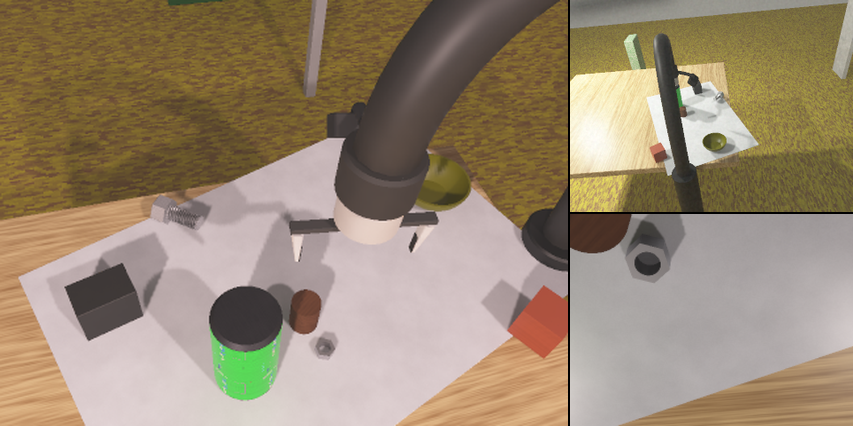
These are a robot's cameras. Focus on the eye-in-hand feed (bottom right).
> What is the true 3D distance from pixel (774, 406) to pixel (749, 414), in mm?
18 mm.
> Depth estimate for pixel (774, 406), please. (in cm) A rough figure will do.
30 cm.
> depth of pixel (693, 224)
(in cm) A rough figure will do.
22 cm.
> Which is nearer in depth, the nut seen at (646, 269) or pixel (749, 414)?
The nut seen at (646, 269).
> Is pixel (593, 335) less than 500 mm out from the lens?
Yes.
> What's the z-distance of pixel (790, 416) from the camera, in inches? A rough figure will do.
12 in.
